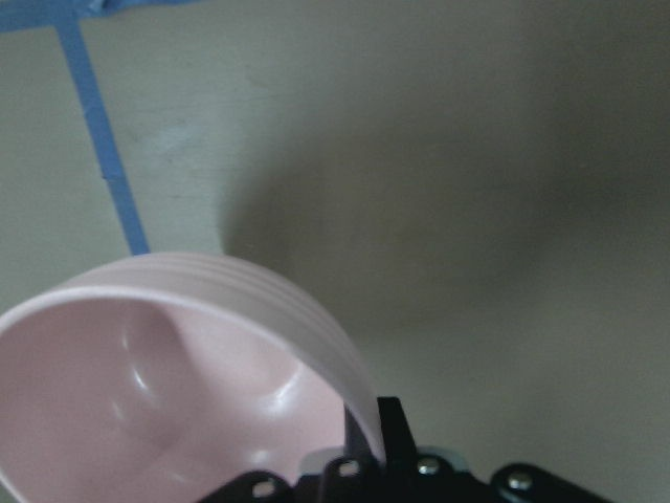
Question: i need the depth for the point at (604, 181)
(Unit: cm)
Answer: That's 16 cm.

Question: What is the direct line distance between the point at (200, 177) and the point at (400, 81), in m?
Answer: They're about 0.08 m apart.

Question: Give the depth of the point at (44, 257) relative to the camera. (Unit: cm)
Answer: That's 22 cm.

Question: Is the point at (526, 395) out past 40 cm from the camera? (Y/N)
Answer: N

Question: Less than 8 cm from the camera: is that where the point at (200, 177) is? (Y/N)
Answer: N

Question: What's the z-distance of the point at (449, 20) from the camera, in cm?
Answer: About 14 cm from the camera.

